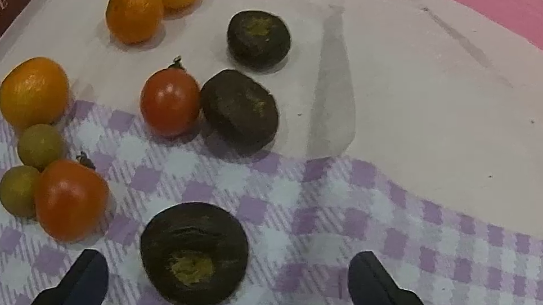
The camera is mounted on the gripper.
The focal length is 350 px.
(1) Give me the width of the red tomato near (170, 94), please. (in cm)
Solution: about 2.9 cm
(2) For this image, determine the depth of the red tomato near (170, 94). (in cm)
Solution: about 15.0 cm
